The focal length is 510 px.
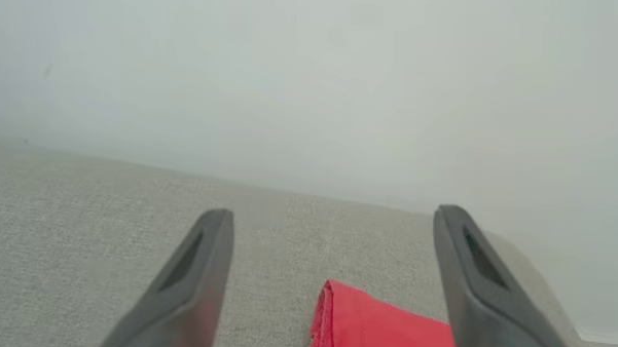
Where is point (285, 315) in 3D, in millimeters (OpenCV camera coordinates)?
(-15, 90, 317)

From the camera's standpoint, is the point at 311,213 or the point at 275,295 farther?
the point at 311,213

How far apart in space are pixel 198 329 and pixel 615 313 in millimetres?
845

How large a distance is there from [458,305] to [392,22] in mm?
462

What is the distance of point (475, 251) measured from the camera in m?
0.10

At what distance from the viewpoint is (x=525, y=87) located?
547mm

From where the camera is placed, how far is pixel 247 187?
44.1cm

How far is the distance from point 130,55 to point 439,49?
1.034 ft

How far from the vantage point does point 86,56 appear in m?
0.53

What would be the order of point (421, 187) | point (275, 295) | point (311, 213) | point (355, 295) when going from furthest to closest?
point (421, 187)
point (311, 213)
point (275, 295)
point (355, 295)

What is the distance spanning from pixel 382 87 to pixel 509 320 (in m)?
0.48

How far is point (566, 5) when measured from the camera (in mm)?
503

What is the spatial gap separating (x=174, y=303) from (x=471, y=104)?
526mm

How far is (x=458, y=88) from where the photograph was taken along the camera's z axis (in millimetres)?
548

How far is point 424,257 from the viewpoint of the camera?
1.355 ft

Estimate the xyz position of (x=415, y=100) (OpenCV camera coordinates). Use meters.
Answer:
(0.118, -0.082, 0.555)

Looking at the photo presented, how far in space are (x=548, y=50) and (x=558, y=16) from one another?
0.116 feet

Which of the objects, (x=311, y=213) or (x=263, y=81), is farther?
(x=263, y=81)

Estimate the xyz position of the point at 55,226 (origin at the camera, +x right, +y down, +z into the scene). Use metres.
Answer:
(-0.165, 0.035, 0.339)

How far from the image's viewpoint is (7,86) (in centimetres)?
54.5

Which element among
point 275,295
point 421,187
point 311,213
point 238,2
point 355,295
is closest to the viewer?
point 355,295

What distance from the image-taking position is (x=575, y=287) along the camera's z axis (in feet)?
2.31

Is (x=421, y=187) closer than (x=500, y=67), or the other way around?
(x=500, y=67)
